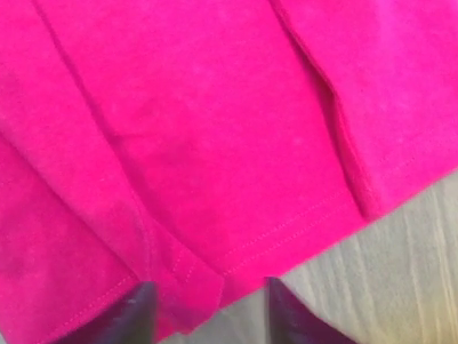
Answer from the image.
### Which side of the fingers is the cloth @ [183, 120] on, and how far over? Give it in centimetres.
Roughly 1.2 cm to the left for the cloth @ [183, 120].

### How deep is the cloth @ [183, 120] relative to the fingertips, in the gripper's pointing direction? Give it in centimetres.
7.9 cm.

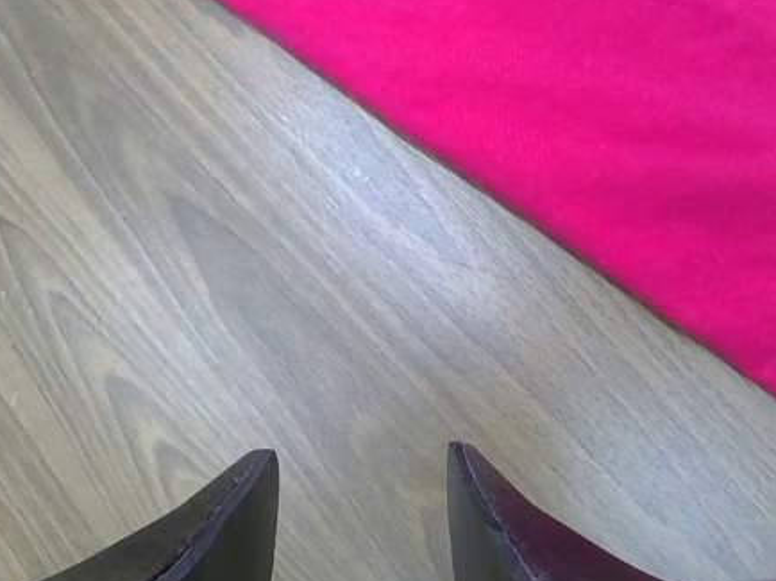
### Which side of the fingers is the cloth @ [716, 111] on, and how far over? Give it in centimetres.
Roughly 11.6 cm to the right for the cloth.

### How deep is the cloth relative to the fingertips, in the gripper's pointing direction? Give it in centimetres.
13.3 cm.

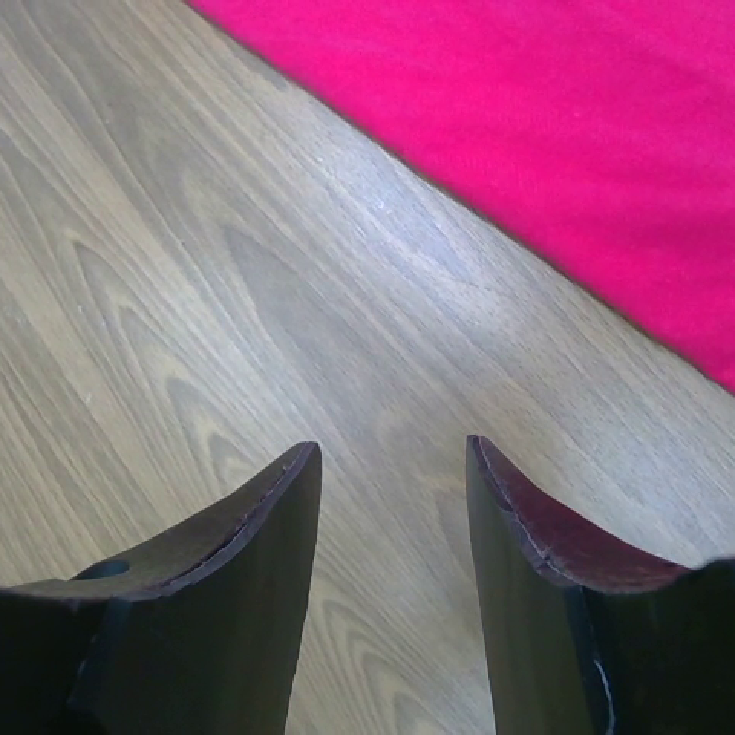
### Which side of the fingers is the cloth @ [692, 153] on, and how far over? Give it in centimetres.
Roughly 11.6 cm to the right for the cloth.

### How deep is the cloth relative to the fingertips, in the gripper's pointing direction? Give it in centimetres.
13.5 cm.

